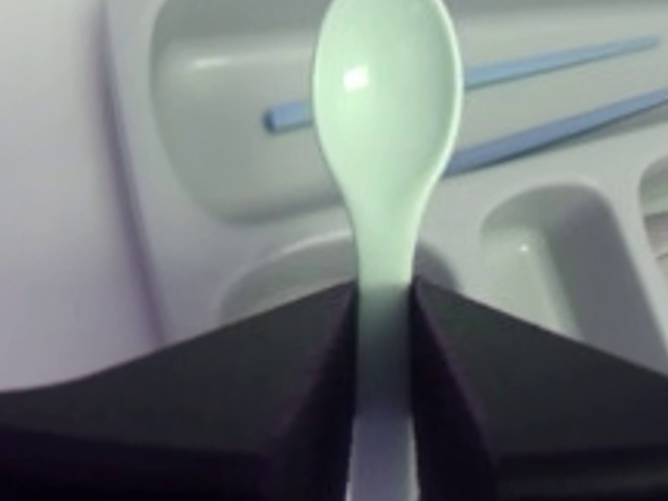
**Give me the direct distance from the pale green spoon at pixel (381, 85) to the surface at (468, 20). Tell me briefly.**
Estimated: 6.2 inches.

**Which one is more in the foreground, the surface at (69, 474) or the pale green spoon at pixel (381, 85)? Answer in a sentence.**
I'd say the surface at (69, 474).

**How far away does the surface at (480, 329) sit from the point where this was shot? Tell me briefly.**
Approximately 3.0 inches.

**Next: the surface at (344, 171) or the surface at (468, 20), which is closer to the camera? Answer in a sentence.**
The surface at (344, 171) sits closer.

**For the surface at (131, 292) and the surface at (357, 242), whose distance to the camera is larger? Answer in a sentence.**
The surface at (131, 292) is farther.

